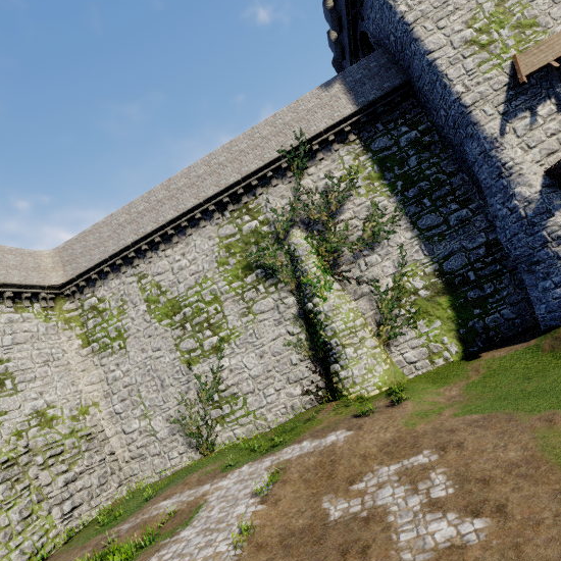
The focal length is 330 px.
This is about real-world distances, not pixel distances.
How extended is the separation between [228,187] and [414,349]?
44.2 ft

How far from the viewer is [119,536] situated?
41.1 ft

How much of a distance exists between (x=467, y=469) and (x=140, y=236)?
64.0 feet

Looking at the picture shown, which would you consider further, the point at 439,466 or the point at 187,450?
the point at 187,450

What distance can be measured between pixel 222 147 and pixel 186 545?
18225 millimetres

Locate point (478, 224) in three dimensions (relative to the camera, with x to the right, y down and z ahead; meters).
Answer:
(9.90, -2.81, 15.82)

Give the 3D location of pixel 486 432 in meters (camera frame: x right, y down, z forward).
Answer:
(5.70, 4.19, 9.11)

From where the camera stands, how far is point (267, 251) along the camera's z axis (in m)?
18.2

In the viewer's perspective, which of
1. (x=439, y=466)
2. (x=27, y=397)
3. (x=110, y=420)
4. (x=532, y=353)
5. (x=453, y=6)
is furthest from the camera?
(x=110, y=420)

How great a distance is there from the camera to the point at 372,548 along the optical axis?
22.5 feet

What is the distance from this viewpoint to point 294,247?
17845 mm

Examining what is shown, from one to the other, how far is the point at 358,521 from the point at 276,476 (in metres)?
3.86

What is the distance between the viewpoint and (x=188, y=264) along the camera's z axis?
19914 mm

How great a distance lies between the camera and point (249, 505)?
10.4 m

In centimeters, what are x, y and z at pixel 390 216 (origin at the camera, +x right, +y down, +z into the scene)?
(575, -337, 1672)

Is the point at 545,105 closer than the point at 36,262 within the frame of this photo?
Yes

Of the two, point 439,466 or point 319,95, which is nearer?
point 439,466

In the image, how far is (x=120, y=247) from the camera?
2067 centimetres

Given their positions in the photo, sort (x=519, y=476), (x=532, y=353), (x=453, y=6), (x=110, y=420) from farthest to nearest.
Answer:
(x=110, y=420), (x=453, y=6), (x=532, y=353), (x=519, y=476)

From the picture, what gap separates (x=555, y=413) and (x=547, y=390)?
172 centimetres

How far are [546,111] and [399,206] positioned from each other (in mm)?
6929

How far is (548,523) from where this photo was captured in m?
5.54

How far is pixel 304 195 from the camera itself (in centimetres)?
1830
